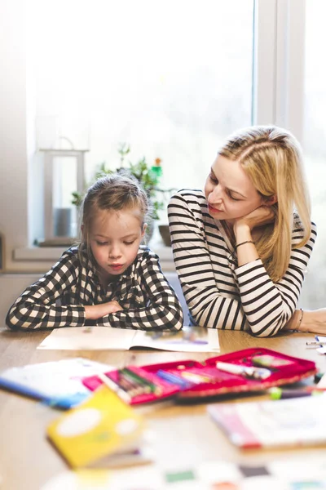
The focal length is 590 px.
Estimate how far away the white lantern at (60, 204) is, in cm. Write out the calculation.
Edge pixels: (63, 149), (63, 245)
Real size ≈ 38.7 cm
Apparent size = 245 − 149 = 96 px
Distance = focal length × real size ÷ apparent size = 590 × 38.7 ÷ 96 = 237.8 cm
